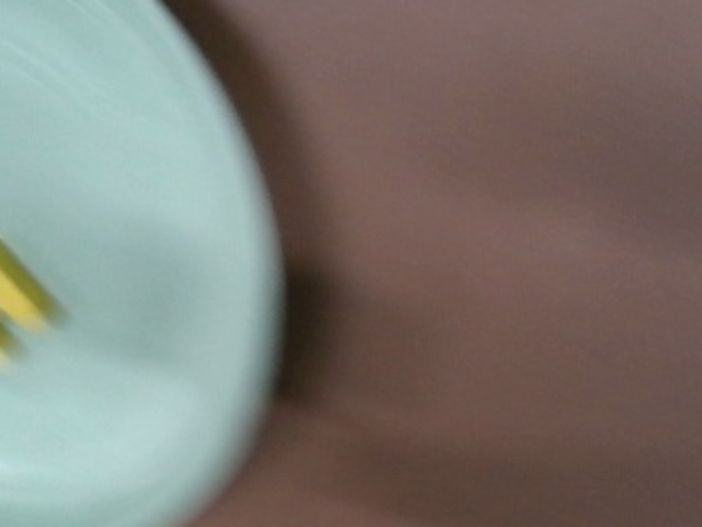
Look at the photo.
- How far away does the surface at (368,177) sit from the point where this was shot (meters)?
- 0.204 metres
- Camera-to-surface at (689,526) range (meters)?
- 0.222 metres
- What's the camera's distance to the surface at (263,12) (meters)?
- 0.195 metres
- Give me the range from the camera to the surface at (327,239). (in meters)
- 0.211 metres
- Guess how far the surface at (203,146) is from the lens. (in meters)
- 0.197 metres
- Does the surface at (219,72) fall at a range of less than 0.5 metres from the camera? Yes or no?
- Yes
